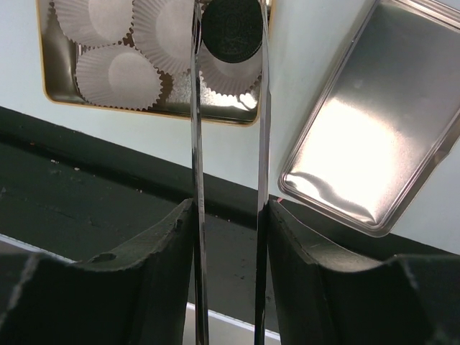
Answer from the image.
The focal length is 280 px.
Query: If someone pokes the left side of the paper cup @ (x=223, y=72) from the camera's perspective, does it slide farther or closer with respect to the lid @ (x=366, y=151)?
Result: Closer.
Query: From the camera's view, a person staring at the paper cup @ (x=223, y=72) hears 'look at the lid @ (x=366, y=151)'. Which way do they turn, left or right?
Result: Right.
